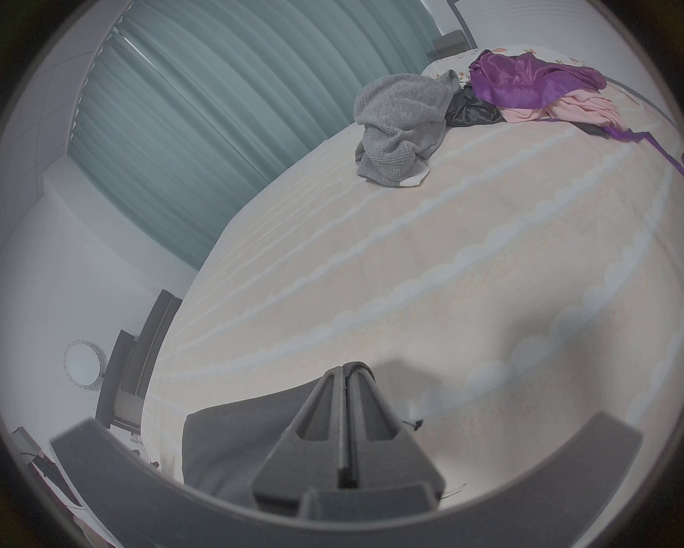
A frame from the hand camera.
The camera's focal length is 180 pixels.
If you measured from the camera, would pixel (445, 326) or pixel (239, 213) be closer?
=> Pixel (445, 326)
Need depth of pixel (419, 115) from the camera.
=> ~19.8 cm
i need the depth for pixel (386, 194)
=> ~22.3 cm
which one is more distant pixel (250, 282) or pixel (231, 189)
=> Pixel (231, 189)
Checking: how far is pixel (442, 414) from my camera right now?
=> ~7.8 cm
